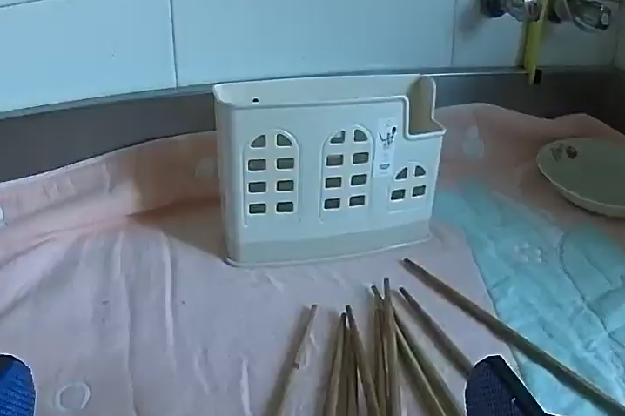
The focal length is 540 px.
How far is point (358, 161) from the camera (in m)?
0.424
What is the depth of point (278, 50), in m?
0.547
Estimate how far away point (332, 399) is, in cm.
31.5
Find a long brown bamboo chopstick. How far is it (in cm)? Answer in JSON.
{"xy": [285, 376], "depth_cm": 33.7}
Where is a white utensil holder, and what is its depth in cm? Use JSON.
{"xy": [329, 164], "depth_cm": 42.0}
